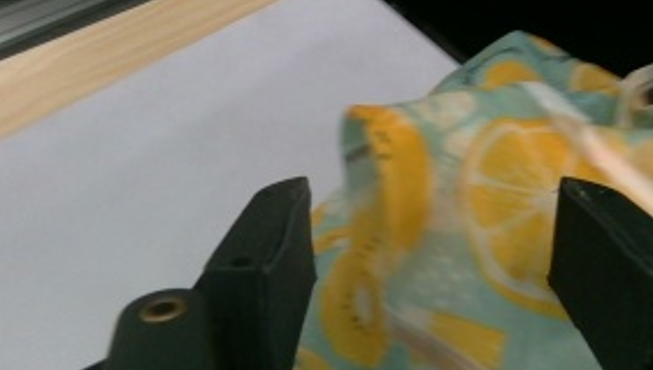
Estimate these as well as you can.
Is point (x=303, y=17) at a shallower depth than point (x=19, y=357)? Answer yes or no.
No

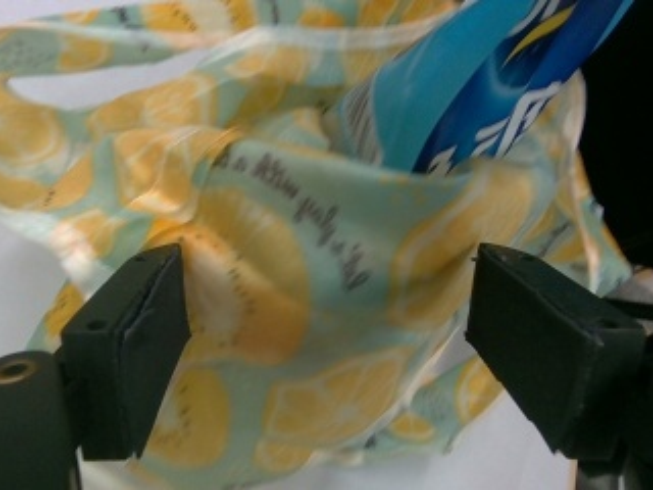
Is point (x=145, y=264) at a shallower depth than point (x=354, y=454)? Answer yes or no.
Yes

